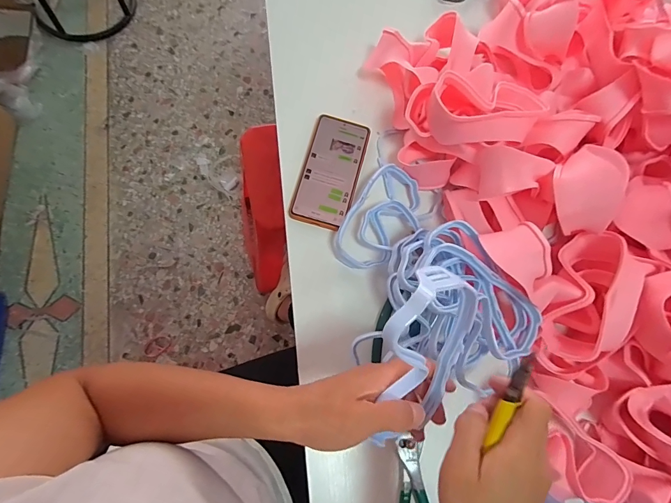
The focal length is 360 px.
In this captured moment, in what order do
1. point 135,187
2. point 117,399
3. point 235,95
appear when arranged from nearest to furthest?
point 117,399
point 135,187
point 235,95

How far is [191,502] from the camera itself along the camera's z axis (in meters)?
0.260

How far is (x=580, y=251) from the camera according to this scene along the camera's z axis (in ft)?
1.426

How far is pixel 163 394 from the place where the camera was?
308mm

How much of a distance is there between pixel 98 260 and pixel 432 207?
1.166m

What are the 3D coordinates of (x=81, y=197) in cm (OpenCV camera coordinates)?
(-87.5, -18.6, 125.2)

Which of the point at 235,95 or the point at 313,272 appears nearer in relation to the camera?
the point at 313,272

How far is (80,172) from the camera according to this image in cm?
131.7

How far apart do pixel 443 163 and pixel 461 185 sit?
0.135 ft

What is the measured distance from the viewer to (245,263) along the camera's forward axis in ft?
4.107

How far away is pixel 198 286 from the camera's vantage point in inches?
48.08

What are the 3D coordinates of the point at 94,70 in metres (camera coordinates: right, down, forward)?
(-0.933, -0.701, 1.406)

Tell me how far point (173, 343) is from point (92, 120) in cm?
91.6

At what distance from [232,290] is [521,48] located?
103.1 centimetres

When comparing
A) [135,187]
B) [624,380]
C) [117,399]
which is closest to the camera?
[117,399]

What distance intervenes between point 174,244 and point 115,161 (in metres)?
0.384

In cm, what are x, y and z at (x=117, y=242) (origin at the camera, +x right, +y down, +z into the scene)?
(-73.4, -3.2, 122.6)

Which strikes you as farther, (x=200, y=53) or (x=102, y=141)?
(x=200, y=53)

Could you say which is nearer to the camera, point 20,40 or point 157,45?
point 20,40

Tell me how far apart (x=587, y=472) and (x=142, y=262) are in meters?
1.264

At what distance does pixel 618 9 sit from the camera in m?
0.463

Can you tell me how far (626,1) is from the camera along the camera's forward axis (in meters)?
0.456

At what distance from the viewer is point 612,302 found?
388 millimetres
